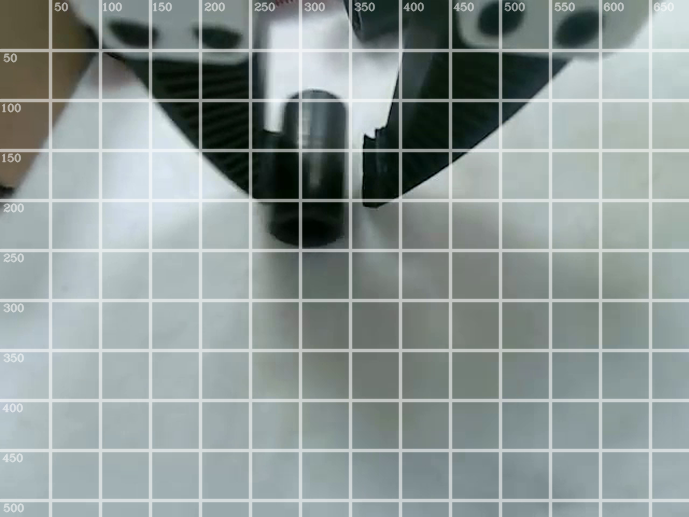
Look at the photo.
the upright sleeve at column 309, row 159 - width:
1.7 centimeters
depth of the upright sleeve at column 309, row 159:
11.4 centimeters
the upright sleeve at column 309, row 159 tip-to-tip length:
3.9 centimeters
